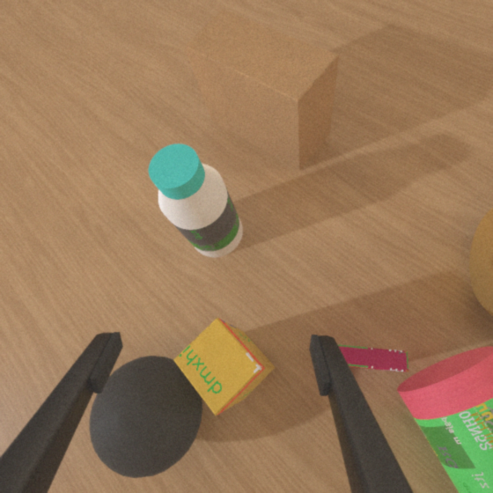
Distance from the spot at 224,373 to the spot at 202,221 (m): 0.09 metres
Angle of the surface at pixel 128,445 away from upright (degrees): 67°
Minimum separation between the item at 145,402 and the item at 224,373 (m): 0.01 metres
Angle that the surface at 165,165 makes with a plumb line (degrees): 90°
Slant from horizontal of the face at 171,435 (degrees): 50°
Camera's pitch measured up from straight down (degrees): 23°
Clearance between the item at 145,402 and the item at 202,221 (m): 0.08 metres
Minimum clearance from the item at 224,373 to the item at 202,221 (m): 0.06 metres
